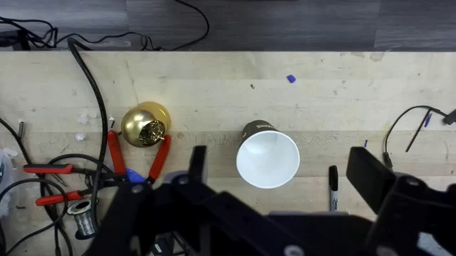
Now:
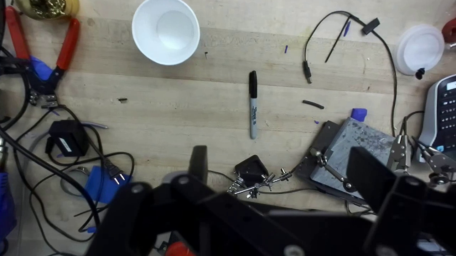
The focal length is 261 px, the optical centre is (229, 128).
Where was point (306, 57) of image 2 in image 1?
[387, 148]
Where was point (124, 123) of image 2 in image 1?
hidden
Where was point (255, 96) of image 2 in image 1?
[336, 188]
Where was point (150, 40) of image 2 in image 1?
[242, 156]
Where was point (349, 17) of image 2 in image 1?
[429, 109]
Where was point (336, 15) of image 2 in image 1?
[417, 109]
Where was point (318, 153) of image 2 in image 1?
hidden
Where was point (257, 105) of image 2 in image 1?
[338, 196]
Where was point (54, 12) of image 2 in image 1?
[155, 138]
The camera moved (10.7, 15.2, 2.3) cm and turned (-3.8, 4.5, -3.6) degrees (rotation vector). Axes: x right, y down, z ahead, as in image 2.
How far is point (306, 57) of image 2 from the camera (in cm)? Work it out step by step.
Same point in image 1: (387, 148)
Lens distortion: small
With the camera's turn undone = (387, 148) rotated by (3.8, -4.5, 3.6) degrees = (359, 139)
Disparity in y = 139 - 57 = 82 px
Pixels from centre = 139 - 128 = 11 px
Depth = (focal length * move down - pixels from centre * move ahead) / disparity = (261 * 15.2 - 11 * 2.3) / 82 = (3967.2 - 25.3) / 82 = 3941.9 / 82 = 48.1 cm
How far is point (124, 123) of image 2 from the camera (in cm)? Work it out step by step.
Same point in image 1: hidden, so can't triangulate
Depth by eye: about 50.1 cm
